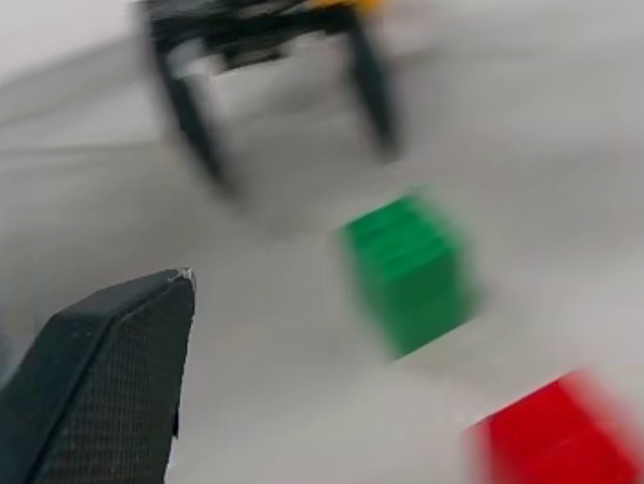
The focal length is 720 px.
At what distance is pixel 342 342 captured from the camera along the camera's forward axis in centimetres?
23.7

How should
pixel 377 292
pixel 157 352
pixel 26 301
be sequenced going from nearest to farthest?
pixel 157 352 → pixel 377 292 → pixel 26 301

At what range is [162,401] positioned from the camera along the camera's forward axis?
0.088 metres

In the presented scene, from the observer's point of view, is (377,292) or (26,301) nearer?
(377,292)

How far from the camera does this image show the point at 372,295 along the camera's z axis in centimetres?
23.0

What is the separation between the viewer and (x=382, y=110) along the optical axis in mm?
295

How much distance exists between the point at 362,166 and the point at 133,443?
0.234 meters

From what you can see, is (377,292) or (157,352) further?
(377,292)

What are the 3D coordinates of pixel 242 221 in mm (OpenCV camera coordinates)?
(-31, -9, 292)

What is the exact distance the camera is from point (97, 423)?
6.9cm

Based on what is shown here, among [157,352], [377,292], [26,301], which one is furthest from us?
[26,301]

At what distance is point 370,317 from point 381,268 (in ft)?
0.113

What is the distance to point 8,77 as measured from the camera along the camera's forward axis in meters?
0.432

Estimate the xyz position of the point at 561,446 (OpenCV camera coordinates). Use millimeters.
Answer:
(53, 45, 157)

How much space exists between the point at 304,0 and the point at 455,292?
0.480 ft

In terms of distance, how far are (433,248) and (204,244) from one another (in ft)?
0.355

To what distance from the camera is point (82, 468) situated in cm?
6.6

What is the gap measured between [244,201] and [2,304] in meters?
0.101

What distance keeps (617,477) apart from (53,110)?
33.9cm

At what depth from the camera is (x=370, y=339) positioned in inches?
9.31

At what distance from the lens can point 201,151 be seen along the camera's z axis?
29.0 centimetres

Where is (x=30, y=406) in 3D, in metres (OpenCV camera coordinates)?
(-0.025, 0.014, 0.065)
